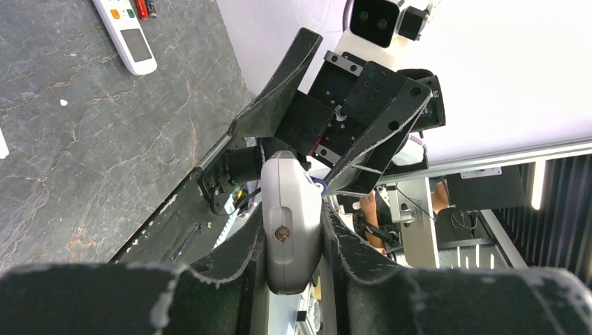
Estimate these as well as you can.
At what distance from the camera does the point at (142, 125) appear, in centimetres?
37.6

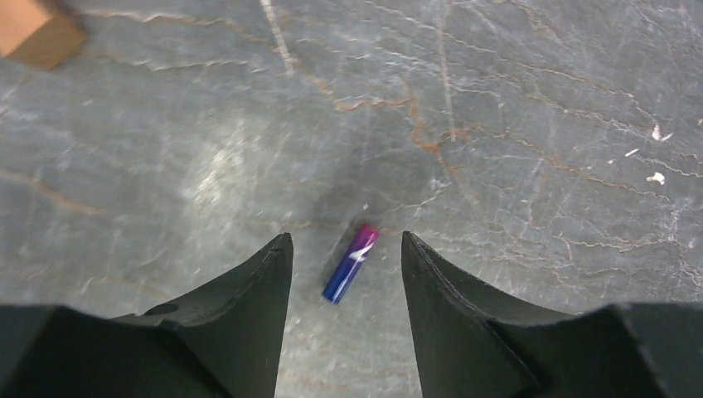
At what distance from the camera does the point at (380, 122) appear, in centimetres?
18.3

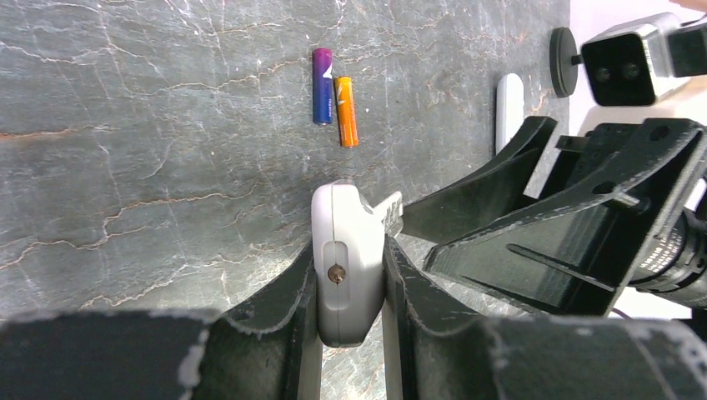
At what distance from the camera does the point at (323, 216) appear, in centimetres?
10.0

